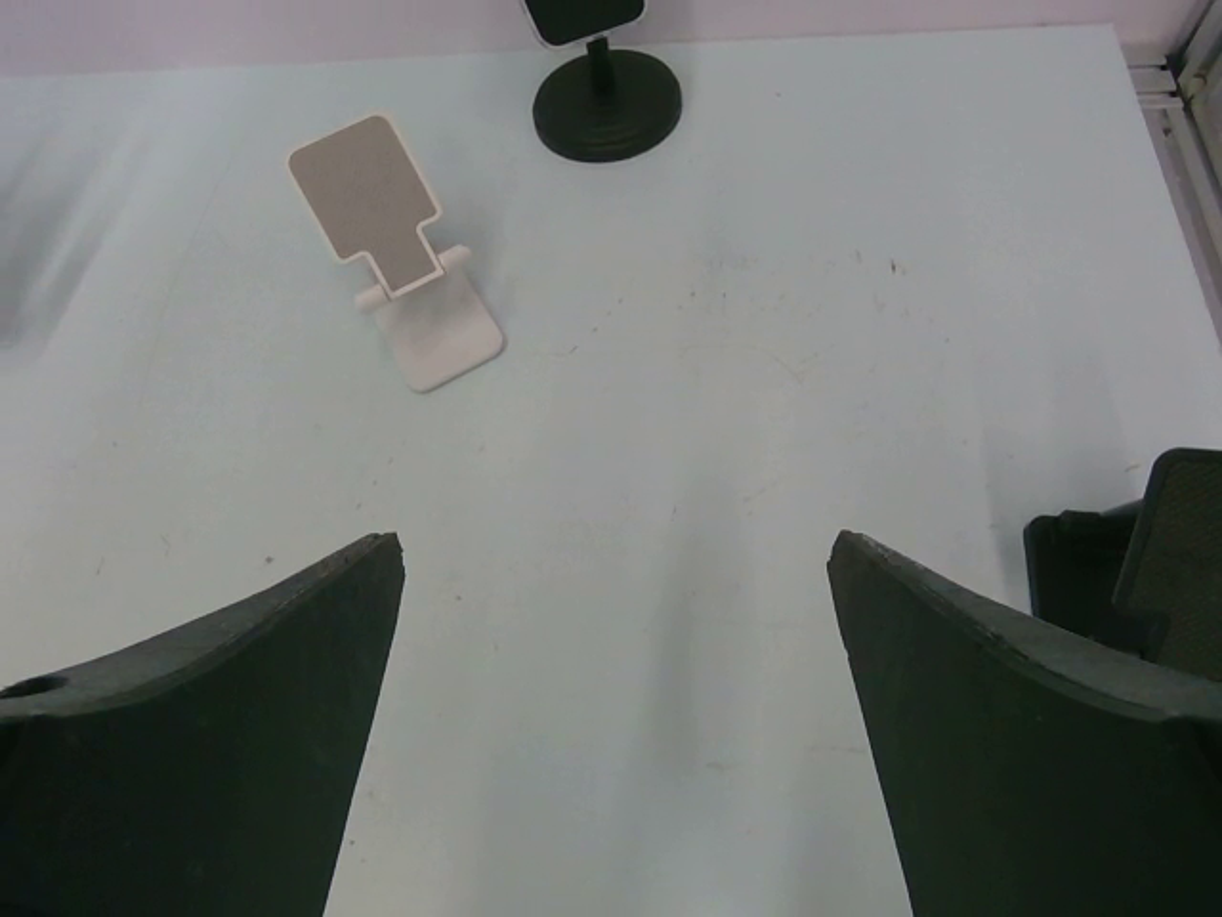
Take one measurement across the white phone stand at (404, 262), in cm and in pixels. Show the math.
True span: about 14.8 cm
Edges: (341, 131), (459, 375)
Span in pixels = sqrt((459 - 341)^2 + (375 - 131)^2) = 271 px
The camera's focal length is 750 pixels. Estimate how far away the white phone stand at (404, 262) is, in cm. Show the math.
Depth = focal length * true span / span in pixels = 750 * 14.8 / 271 = 41.0 cm
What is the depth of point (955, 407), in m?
0.41
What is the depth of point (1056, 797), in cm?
7.3
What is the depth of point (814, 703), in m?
0.35
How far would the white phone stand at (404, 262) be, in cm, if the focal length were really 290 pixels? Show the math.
Depth = focal length * true span / span in pixels = 290 * 14.8 / 271 = 15.8 cm
